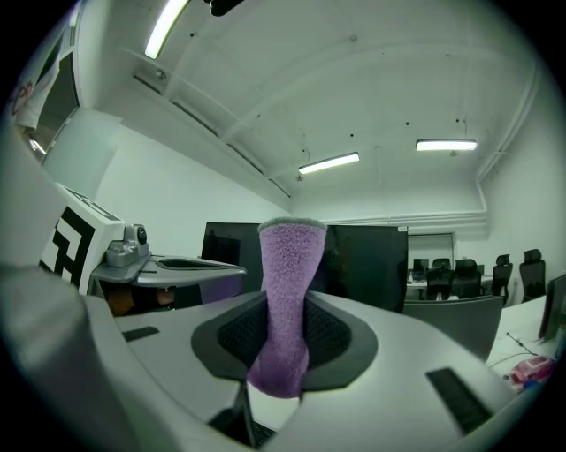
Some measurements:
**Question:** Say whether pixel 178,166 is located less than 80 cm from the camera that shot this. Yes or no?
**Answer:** No

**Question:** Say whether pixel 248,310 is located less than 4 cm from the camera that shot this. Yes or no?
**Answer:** No

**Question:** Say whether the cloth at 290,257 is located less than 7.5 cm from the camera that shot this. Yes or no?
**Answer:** No

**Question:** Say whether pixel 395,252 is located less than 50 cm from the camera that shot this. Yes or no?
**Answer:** Yes

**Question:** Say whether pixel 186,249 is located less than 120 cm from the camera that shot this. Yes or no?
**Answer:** No

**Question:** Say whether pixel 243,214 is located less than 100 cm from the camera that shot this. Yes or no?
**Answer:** No

